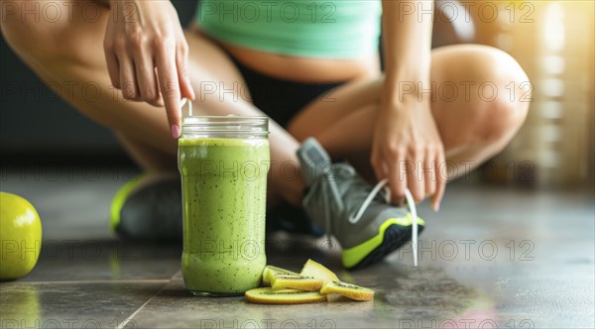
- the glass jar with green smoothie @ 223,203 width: 6.8 cm
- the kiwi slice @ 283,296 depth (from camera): 105.6 cm
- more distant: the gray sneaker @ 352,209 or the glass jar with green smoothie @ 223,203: The gray sneaker
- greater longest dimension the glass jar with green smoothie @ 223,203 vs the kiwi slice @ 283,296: The glass jar with green smoothie
